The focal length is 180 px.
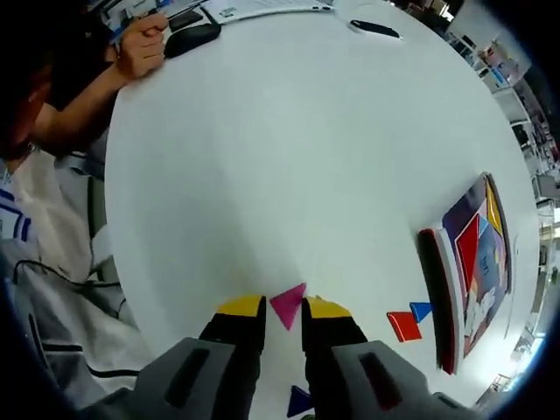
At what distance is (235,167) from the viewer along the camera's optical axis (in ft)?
0.452

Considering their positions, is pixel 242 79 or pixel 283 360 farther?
pixel 242 79

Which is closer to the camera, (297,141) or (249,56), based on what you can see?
(297,141)

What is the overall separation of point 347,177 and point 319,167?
23mm

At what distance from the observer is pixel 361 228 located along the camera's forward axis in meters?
0.130

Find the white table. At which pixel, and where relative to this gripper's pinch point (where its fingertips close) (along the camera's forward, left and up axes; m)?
(290, 157), offset (0.011, 0.006, 0.096)

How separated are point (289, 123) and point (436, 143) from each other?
167 millimetres

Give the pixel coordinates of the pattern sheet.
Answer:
(472, 262)

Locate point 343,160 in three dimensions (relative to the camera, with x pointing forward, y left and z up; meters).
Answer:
(0.139, -0.048, 0.040)

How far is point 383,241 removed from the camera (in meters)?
0.128

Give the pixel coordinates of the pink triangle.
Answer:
(288, 303)

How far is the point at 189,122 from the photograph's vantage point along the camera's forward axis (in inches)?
5.77

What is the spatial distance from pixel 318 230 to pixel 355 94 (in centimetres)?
14.4

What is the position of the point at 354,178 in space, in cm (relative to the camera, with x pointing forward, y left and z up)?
(13.6, -5.6, 2.5)

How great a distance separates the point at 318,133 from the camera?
0.143m

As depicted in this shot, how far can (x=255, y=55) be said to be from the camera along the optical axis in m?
0.165

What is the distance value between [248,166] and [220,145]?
1.29 inches

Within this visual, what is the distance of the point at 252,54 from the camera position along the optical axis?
6.52 inches

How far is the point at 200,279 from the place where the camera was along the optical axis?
0.123 meters
